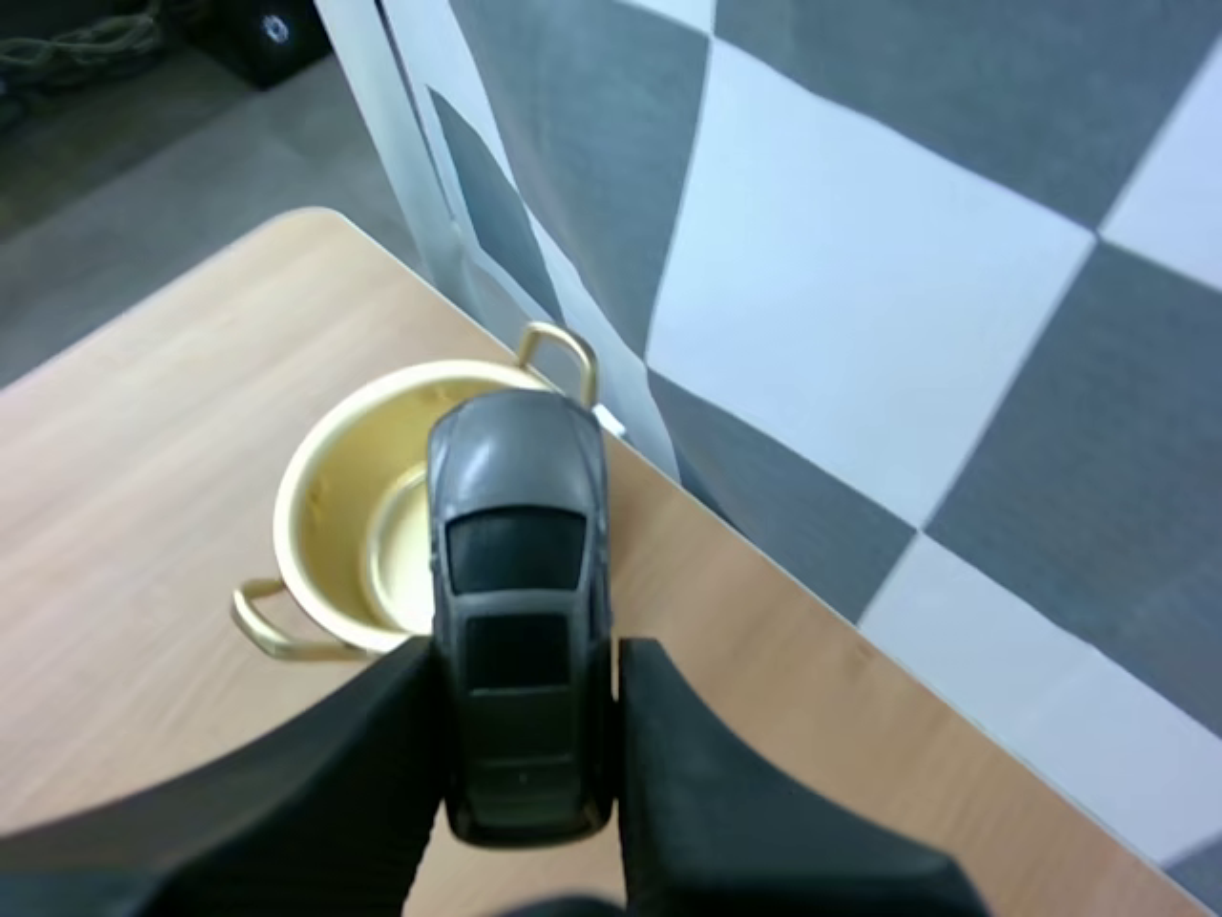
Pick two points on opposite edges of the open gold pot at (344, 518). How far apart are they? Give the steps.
Actual size ≈ 17.3 cm
Opposite edges: (304, 660), (450, 359)
Size in pixels = √((450 − 304)² + (660 − 359)²) = 335 px
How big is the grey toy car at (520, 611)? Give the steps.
Actual size ≈ 6.7 cm
Opposite edges: (514, 390), (527, 844)
Size in pixels = √((527 − 514)² + (844 − 390)²) = 454 px
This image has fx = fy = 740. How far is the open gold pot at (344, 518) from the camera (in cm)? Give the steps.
Depth = focal length × actual size ÷ size in pixels = 740 × 17.3 ÷ 335 = 38.2 cm
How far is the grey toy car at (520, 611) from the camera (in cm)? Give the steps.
Depth = focal length × actual size ÷ size in pixels = 740 × 6.7 ÷ 454 = 10.9 cm
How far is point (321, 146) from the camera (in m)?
2.041
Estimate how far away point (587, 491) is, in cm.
10.8
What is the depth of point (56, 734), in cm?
39.9
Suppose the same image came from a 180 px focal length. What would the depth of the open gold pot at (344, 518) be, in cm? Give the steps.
Depth = focal length × actual size ÷ size in pixels = 180 × 17.3 ÷ 335 = 9.3 cm
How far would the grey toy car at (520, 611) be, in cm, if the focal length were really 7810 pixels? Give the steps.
Depth = focal length × actual size ÷ size in pixels = 7810 × 6.7 ÷ 454 = 115.3 cm
